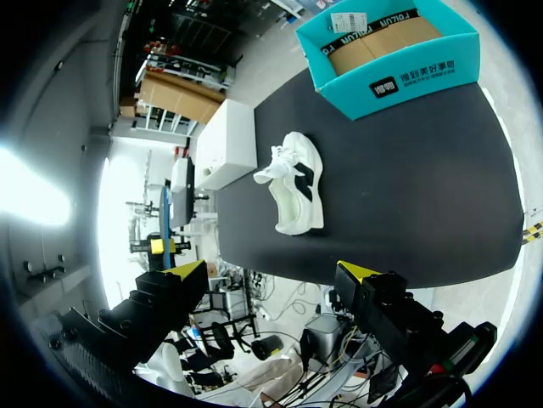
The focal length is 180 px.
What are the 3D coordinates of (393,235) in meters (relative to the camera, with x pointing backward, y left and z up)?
(-0.315, -0.256, -0.073)

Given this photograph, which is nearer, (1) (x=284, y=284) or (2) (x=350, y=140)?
(2) (x=350, y=140)

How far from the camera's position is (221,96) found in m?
3.057

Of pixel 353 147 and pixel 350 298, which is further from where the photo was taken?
pixel 353 147

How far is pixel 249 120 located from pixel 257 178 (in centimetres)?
40.9

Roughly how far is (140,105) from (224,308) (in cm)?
469.9

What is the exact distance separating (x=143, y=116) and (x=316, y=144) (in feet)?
18.122

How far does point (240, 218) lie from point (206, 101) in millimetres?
3212

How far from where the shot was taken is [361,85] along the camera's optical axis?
26.3 cm

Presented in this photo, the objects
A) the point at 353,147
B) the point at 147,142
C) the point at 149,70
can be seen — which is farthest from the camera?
the point at 147,142

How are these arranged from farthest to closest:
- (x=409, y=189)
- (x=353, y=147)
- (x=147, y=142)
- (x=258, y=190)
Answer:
(x=147, y=142) > (x=258, y=190) > (x=353, y=147) > (x=409, y=189)

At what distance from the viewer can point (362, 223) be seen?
1.225 ft

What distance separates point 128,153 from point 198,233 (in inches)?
123.33

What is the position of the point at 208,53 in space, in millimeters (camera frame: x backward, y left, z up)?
(-2876, 1471, 3330)

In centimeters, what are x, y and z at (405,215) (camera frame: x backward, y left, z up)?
(-29.6, -27.5, -3.1)

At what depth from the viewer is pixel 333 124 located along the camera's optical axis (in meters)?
0.442

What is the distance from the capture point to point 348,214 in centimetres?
40.5

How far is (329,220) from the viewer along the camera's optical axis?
1.459ft

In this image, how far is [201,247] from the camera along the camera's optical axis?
3378mm

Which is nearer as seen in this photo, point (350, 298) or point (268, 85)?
point (350, 298)

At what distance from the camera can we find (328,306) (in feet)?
3.498

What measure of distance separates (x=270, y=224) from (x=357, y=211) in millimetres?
319

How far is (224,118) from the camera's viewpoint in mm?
699
